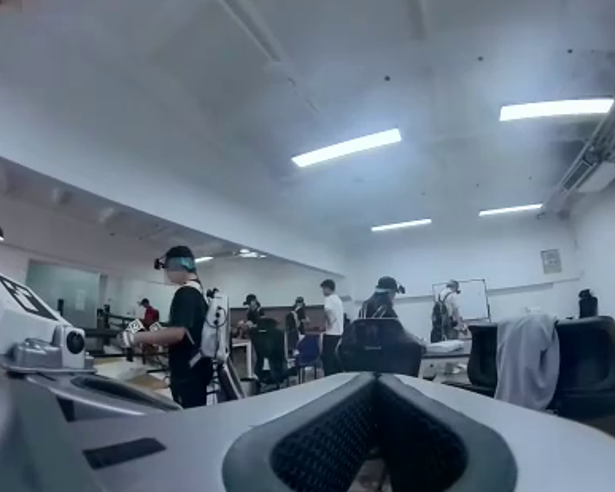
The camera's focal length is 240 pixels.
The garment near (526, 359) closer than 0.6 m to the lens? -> Yes.
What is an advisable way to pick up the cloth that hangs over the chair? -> Pinch a fold and lift gently.
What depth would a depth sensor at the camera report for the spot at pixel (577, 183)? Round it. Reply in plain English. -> The camera is 2.2 m from the spot at pixel (577, 183).
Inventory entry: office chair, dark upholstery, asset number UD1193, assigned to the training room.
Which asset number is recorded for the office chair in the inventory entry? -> The asset number recorded for the office chair is UD1193.
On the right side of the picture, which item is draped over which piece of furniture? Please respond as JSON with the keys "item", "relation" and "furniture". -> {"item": "light-coloured cloth", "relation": "draped over", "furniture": "dark chair"}
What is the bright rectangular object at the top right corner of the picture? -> A ceiling light.
